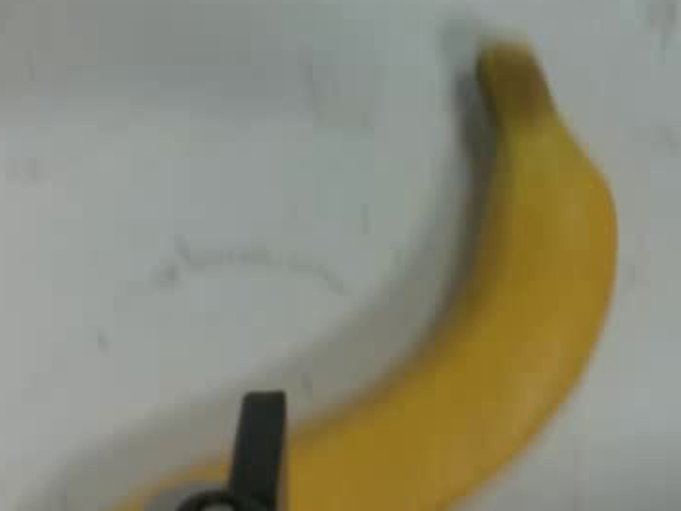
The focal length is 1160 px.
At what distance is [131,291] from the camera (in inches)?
13.19

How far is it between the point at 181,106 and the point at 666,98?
5.72 inches

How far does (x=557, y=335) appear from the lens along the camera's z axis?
12.74 inches

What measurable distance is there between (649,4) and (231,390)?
16.9 cm

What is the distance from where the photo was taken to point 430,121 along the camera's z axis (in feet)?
1.120

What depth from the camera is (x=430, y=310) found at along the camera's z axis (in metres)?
0.348

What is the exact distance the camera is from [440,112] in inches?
13.44

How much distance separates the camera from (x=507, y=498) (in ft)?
1.179

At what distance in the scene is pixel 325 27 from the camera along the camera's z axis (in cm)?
33.4

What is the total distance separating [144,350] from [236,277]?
34 millimetres

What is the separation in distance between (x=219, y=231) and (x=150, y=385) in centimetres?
4.9

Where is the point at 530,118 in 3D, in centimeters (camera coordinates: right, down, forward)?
(5.4, -3.9, 32.6)

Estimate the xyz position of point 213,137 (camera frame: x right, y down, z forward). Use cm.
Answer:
(-3.7, -3.4, 33.3)

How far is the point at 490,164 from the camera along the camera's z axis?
34.6 cm

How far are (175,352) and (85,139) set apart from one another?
0.067 metres

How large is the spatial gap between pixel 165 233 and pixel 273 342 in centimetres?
4.5

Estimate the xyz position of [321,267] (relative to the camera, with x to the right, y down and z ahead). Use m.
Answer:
(-0.006, 0.004, 0.342)

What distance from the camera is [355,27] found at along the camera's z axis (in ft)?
1.099
